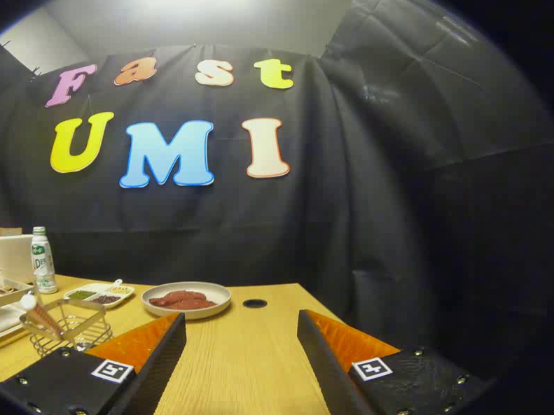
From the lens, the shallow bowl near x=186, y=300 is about 16 in away.
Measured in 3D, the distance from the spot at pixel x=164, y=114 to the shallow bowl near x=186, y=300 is 32 in.
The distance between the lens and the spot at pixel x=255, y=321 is 14 in.
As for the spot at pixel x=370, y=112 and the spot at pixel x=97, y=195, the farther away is the spot at pixel x=370, y=112.
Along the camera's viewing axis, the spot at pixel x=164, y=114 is 31 in out.
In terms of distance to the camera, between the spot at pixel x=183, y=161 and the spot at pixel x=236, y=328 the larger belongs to the spot at pixel x=183, y=161.
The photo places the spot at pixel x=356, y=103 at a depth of 33 in.
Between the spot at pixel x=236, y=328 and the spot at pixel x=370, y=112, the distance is 36 in.
